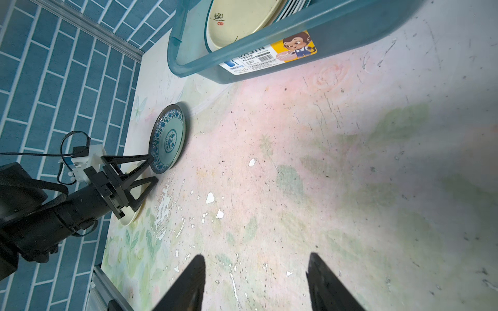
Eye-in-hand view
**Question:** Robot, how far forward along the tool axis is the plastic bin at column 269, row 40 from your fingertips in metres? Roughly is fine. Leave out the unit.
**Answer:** 0.13

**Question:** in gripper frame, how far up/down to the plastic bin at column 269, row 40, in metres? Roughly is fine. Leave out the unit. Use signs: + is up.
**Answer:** 0.11

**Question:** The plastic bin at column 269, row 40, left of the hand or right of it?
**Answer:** right

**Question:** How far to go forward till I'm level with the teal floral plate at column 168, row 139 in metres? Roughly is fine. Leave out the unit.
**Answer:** 0.33

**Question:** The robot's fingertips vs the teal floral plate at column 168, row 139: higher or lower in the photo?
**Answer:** lower

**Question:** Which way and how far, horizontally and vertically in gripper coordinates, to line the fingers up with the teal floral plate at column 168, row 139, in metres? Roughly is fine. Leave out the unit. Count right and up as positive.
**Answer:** [-0.20, -0.05]

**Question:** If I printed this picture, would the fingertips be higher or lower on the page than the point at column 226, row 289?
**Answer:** higher

